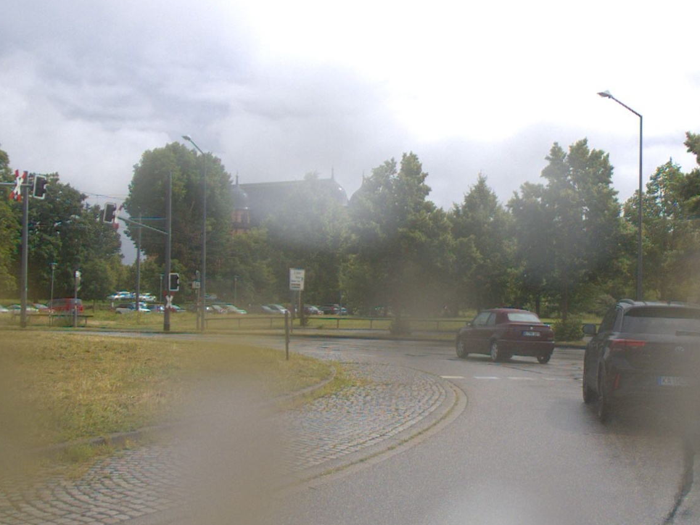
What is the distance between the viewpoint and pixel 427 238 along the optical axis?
5266 cm

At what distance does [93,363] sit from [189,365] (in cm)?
164

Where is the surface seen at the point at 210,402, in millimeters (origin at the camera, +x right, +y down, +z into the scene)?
(-1583, 1515, 11388)

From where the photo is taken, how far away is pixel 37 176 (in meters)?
44.1

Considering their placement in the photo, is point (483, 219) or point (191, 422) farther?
point (483, 219)

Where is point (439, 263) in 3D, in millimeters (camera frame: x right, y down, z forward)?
(4640, 66, 51490)

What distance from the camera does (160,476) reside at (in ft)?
25.7

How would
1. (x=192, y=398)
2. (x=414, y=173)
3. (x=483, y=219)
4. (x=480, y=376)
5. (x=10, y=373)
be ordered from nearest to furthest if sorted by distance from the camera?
(x=192, y=398) → (x=10, y=373) → (x=480, y=376) → (x=414, y=173) → (x=483, y=219)

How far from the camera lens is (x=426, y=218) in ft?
171

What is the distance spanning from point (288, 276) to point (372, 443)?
55.9 metres

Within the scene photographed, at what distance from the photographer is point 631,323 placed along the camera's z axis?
12010mm

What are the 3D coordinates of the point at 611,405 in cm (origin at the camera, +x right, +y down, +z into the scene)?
(321, 168, 1204)

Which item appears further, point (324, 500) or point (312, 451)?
point (312, 451)

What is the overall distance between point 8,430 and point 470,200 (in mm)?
52205

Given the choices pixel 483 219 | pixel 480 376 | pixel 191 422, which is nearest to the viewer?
pixel 191 422

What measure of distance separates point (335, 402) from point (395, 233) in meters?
39.7

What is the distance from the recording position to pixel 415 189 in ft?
173

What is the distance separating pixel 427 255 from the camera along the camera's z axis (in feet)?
173

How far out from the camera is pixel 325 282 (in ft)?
220

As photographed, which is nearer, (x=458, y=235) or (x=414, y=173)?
(x=414, y=173)

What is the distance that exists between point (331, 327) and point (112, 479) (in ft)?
180

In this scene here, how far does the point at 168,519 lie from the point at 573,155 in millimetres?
42392

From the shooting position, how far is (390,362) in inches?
893
